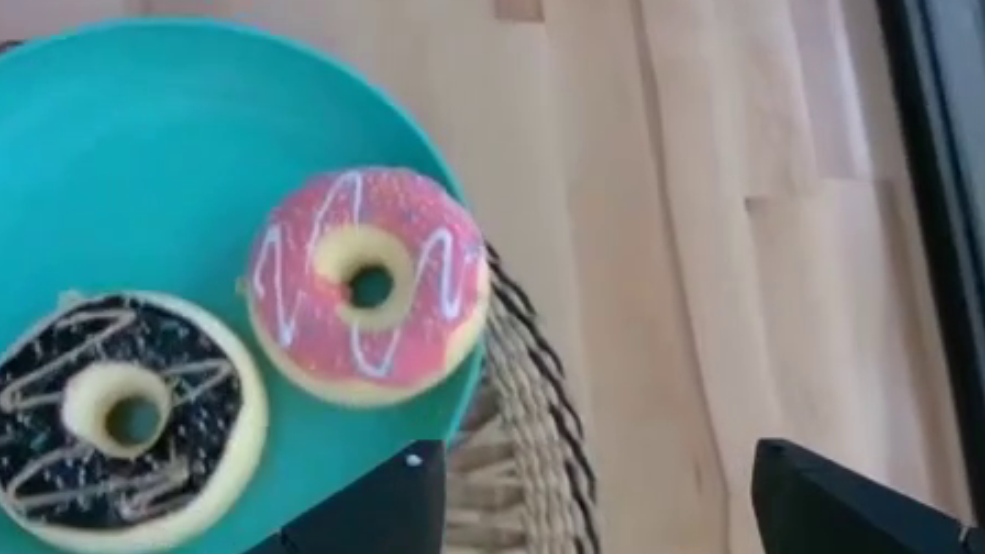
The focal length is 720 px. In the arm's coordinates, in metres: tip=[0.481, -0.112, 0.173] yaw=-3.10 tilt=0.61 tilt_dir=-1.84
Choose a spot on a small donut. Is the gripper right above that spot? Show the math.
Small donut: pixel (368, 220)
Where the gripper would land: (478, 498)
Error right in the image ≈ -0.045 m
Error up in the image ≈ 0.088 m
Image right, in the arm's axes = (cos(yaw), sin(yaw)) = (cos(-3.10), sin(-3.10)) = (-0.999, -0.042)
Image up, in the arm's axes = (-sin(yaw), cos(yaw)) = (0.042, -0.999)
Move = error right × image right + error up × image up = -0.045 × (-0.999, -0.042) + 0.088 × (0.042, -0.999) = (0.049, -0.086) m
Target = tip + move = (0.481, -0.112) + (0.049, -0.086) = (0.530, -0.198) m
Length of the move = √(0.049² + (-0.086)²) = 0.099 m
Lined up (within 0.02 m)? 0.099 ≥ 0.02, so no
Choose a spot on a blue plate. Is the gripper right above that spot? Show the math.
Blue plate: pixel (84, 174)
Where the gripper would land: (478, 498)
Error right in the image ≈ -0.148 m
Error up in the image ≈ 0.113 m
Image right, in the arm's axes = (cos(yaw), sin(yaw)) = (cos(-3.10), sin(-3.10)) = (-0.999, -0.042)
Image up, in the arm's axes = (-sin(yaw), cos(yaw)) = (0.042, -0.999)
Move = error right × image right + error up × image up = -0.148 × (-0.999, -0.042) + 0.113 × (0.042, -0.999) = (0.153, -0.107) m
Target = tip + move = (0.481, -0.112) + (0.153, -0.107) = (0.634, -0.219) m
Length of the move = √(0.153² + (-0.107)²) = 0.187 m
Lined up (within 0.02 m)? 0.187 ≥ 0.02, so no
